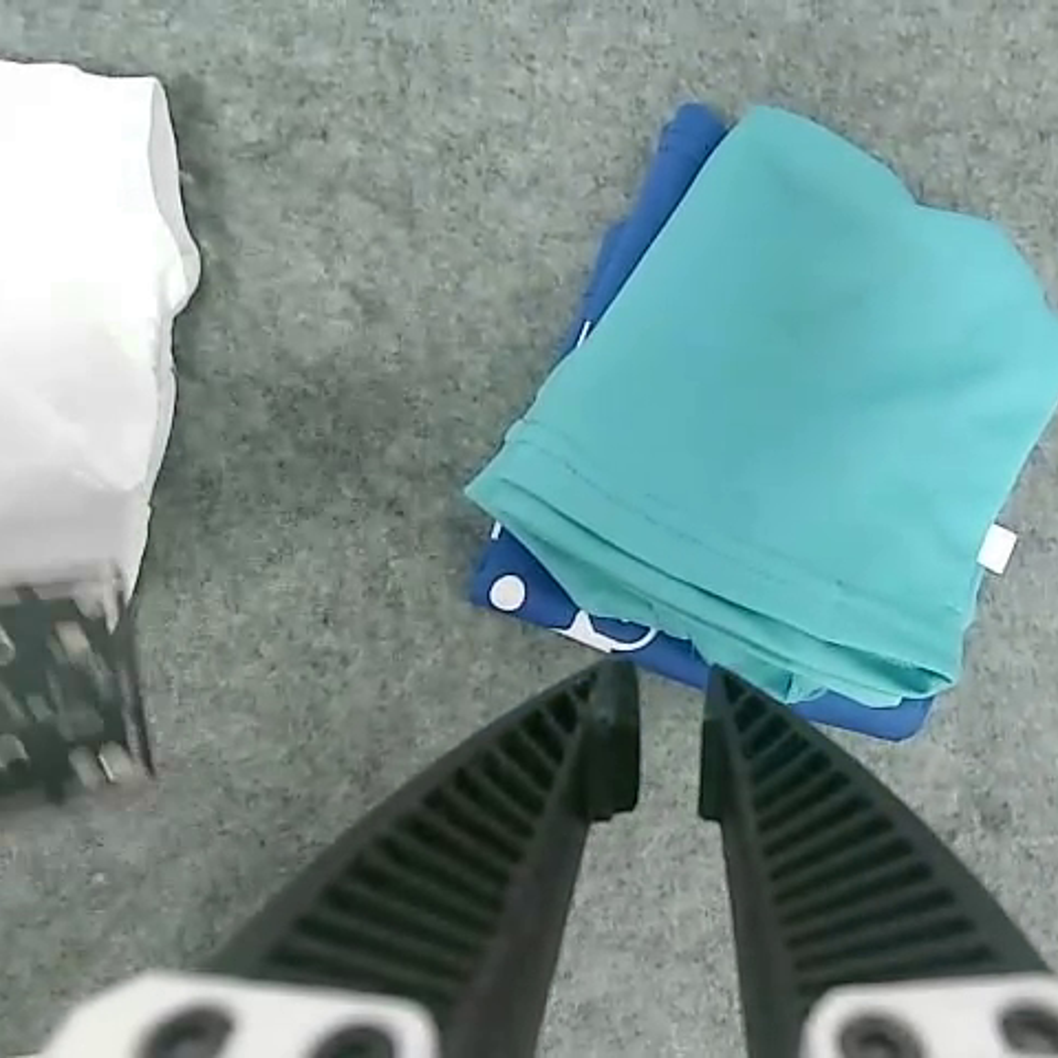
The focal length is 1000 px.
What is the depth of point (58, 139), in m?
0.260
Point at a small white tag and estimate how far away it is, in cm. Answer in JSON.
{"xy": [995, 549], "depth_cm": 30.9}
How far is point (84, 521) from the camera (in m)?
0.268
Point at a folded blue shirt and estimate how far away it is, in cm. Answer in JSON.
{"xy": [525, 583], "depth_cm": 28.9}
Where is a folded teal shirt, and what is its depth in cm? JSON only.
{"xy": [807, 441], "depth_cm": 29.4}
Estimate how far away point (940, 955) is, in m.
0.081
